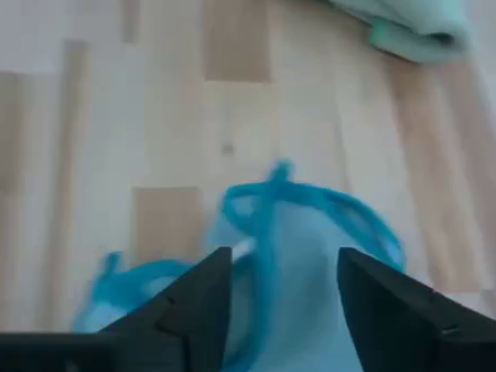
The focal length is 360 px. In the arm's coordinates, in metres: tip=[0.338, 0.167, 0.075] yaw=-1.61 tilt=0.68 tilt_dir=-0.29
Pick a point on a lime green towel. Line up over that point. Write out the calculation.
Lime green towel: pixel (420, 24)
Going straight down, the gripper lands at: (236, 281)
Gap right in the image ≈ 0.116 m
Gap up in the image ≈ 0.165 m
Image right, in the arm's axes = (cos(yaw), sin(yaw)) = (cos(-1.61), sin(-1.61)) = (-0.039, -0.999)
Image up, in the arm's axes = (-sin(yaw), cos(yaw)) = (0.999, -0.039)
Move = gap right × image right + gap up × image up = 0.116 × (-0.039, -0.999) + 0.165 × (0.999, -0.039) = (0.160, -0.122) m
Goal = tip + move = (0.338, 0.167) + (0.160, -0.122) = (0.498, 0.045) m
Distance to move = √(0.160² + (-0.122)²) = 0.201 m
Lined up to begin with (within 0.02 m)? 0.201 ≥ 0.02, so no
